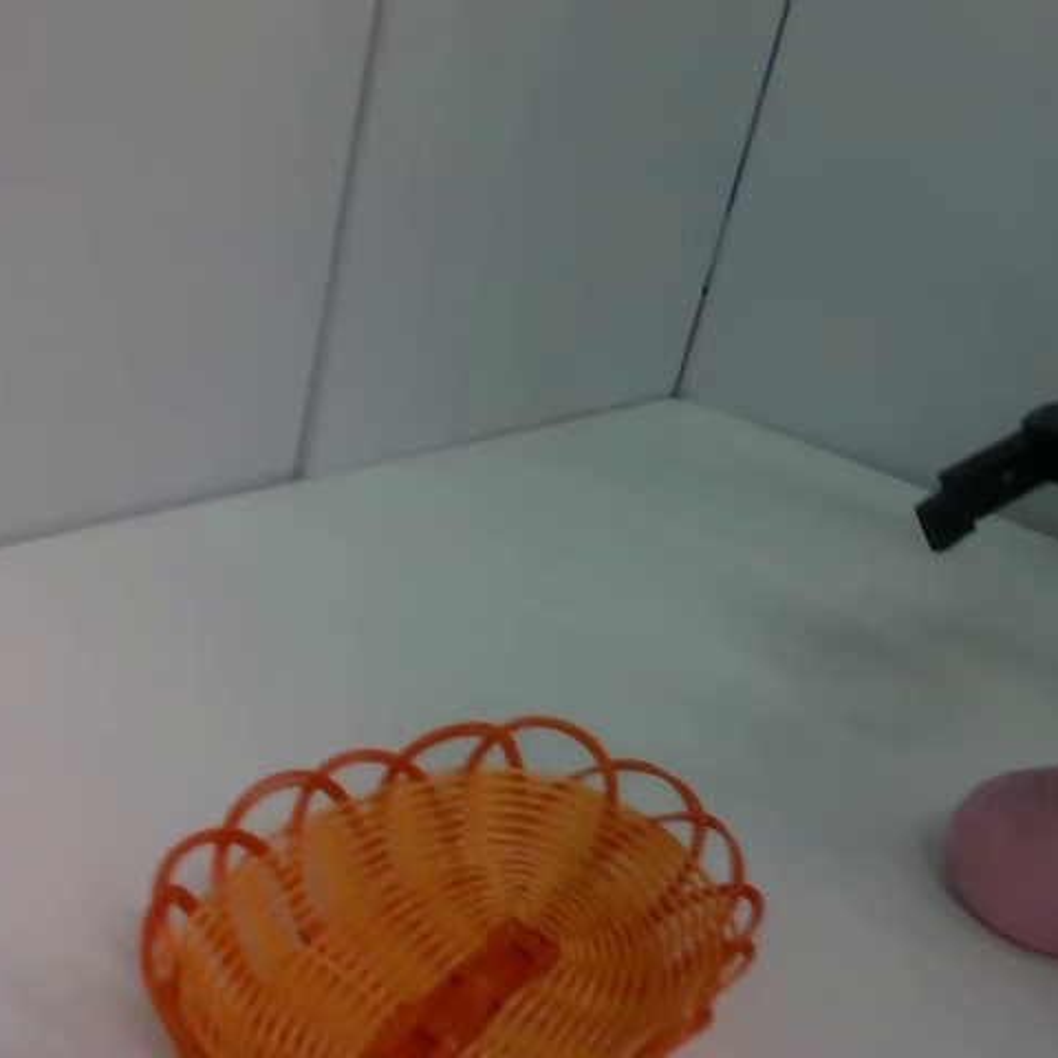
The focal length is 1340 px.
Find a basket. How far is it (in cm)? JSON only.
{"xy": [481, 909], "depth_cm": 37.4}
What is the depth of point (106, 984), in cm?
32.0
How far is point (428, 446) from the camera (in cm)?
70.2
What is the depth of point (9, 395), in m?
0.47
